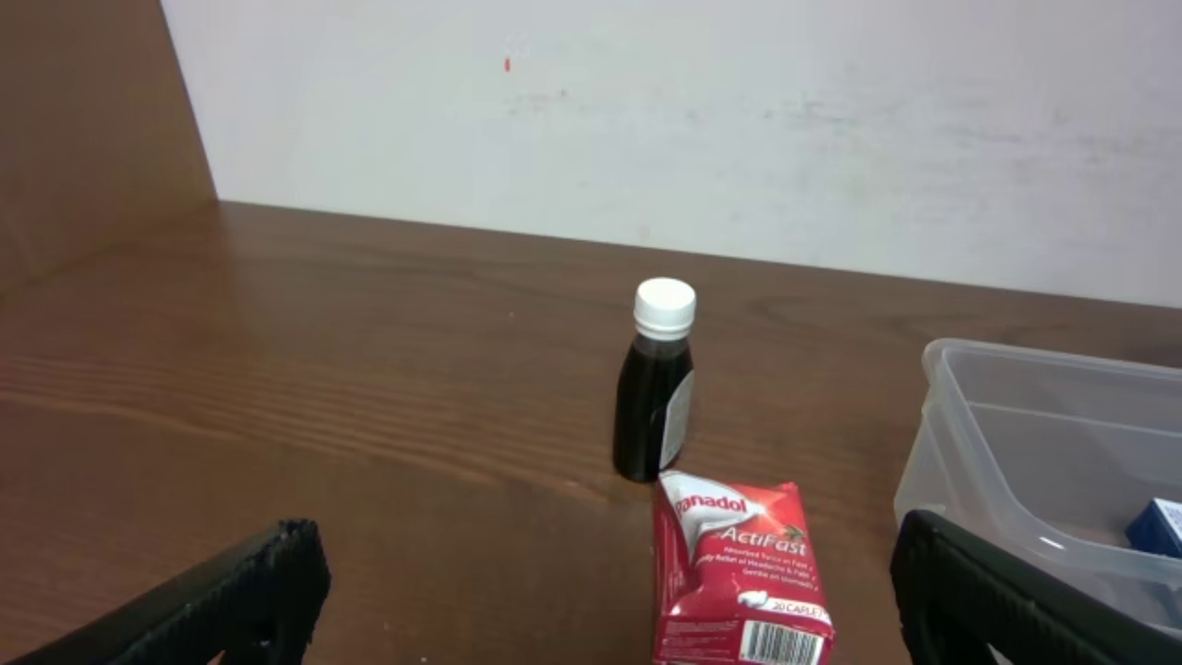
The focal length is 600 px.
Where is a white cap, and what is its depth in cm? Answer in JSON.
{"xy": [667, 298], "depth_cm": 29.4}
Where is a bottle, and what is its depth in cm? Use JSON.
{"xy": [654, 388], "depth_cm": 31.0}
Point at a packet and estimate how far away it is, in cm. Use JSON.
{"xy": [741, 601], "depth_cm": 23.7}
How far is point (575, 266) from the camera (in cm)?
58.0
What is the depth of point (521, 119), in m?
0.583
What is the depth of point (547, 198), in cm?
61.9
